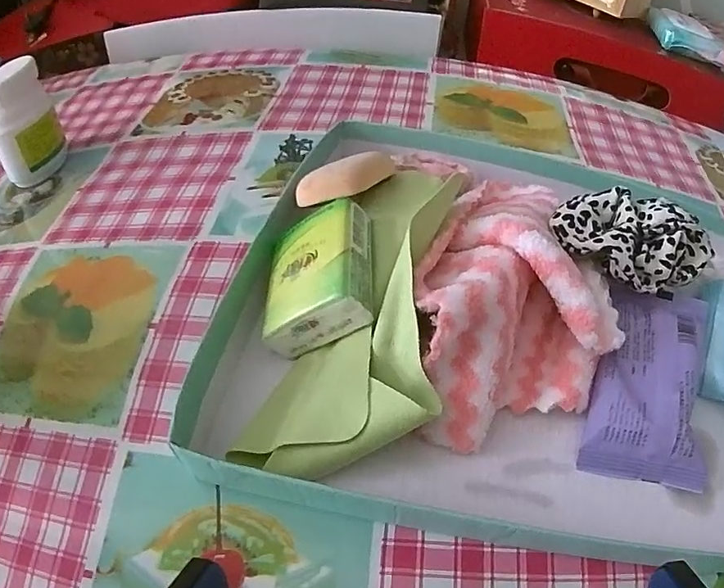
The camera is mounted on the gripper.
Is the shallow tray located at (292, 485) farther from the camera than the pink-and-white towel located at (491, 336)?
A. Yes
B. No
B. No

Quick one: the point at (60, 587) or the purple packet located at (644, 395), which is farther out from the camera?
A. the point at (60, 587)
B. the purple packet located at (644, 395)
B. the purple packet located at (644, 395)

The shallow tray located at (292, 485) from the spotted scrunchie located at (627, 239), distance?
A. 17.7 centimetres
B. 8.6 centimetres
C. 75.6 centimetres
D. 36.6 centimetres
A. 17.7 centimetres

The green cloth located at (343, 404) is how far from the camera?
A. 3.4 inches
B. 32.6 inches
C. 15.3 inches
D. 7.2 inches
D. 7.2 inches

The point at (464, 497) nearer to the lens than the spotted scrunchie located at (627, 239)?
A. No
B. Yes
B. Yes

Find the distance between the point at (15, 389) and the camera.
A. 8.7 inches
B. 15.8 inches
A. 8.7 inches

